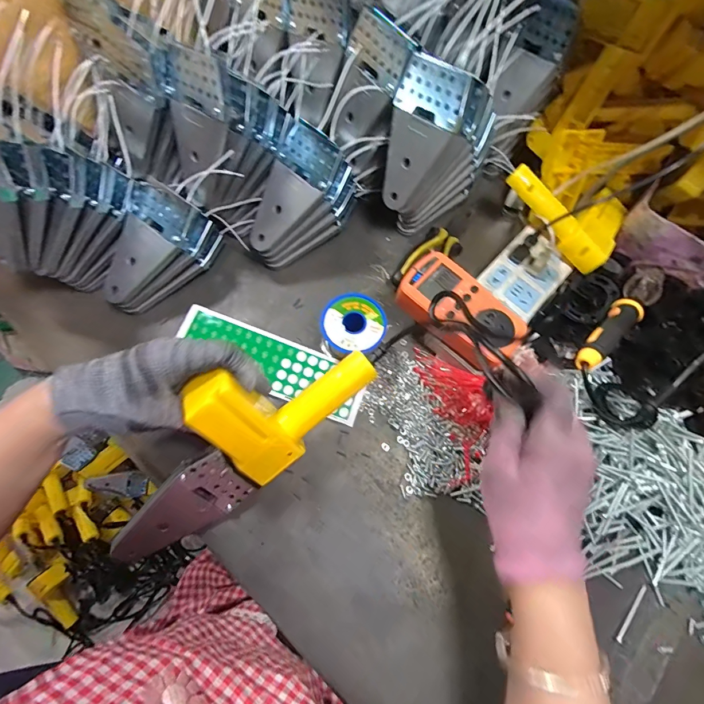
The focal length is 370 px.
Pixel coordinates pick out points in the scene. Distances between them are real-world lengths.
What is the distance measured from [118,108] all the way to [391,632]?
578 millimetres

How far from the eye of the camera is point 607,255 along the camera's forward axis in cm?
42.4

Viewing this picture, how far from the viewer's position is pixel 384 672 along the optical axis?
326mm

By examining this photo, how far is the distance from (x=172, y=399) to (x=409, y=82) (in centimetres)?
36.4

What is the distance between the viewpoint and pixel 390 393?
0.404 metres

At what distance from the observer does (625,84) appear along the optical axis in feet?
1.516

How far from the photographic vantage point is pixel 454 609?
342 millimetres

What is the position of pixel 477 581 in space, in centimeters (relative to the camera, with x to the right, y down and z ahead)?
(11.7, 21.5, 34.7)

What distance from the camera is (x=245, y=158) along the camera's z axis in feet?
1.287

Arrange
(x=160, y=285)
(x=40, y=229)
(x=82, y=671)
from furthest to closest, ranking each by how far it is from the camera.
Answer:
(x=160, y=285), (x=40, y=229), (x=82, y=671)

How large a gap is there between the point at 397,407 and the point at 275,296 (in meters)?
0.199

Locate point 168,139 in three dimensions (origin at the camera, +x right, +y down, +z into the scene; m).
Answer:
(-0.197, -0.229, 0.400)

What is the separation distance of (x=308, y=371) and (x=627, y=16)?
0.516m

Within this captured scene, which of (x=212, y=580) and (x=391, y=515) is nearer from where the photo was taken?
(x=391, y=515)

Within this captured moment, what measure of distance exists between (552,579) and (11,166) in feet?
1.695

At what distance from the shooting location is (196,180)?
0.375 m

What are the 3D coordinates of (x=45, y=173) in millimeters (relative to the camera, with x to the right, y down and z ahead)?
(-271, -158, 329)

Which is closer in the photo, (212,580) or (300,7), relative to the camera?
(300,7)

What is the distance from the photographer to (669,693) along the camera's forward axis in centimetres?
32.8

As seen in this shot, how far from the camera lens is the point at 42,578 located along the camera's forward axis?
0.943m

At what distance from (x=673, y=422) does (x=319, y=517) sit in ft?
1.226

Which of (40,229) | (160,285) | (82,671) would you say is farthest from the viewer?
(160,285)

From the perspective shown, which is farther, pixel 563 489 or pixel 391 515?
pixel 391 515
